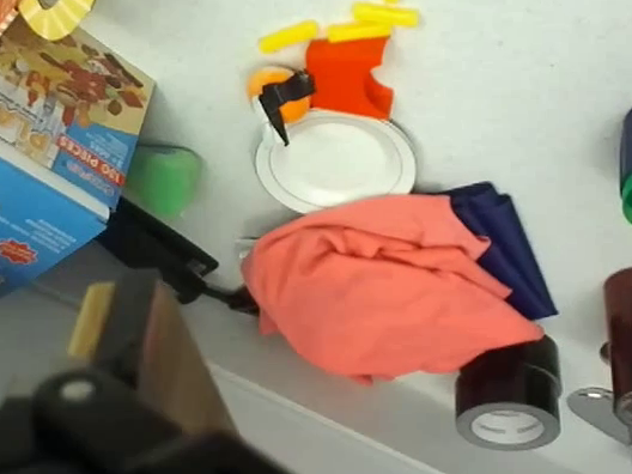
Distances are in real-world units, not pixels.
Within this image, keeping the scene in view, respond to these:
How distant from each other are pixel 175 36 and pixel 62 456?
679 millimetres

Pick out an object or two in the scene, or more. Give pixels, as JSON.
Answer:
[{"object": "wooden door", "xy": [182, 369]}]

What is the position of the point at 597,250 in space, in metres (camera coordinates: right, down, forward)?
(0.276, 0.012, 0.905)

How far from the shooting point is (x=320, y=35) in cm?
73.8

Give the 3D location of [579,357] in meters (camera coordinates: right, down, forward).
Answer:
(0.297, 0.136, 1.048)

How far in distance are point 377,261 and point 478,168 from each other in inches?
5.25

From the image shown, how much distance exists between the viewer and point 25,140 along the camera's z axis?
0.634 m

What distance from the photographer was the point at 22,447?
11.0 centimetres

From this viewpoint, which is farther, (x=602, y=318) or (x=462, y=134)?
(x=602, y=318)

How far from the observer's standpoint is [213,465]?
0.094 m

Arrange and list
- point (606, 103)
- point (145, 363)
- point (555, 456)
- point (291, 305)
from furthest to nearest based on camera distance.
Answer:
point (555, 456) > point (291, 305) > point (606, 103) > point (145, 363)

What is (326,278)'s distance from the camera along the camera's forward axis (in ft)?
2.896

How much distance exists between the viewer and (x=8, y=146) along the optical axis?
2.035 feet

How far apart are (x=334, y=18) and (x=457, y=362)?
44.6cm

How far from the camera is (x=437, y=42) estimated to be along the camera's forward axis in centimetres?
73.2

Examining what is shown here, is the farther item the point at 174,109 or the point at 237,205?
the point at 237,205

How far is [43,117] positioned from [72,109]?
35mm

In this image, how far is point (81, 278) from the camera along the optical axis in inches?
36.77
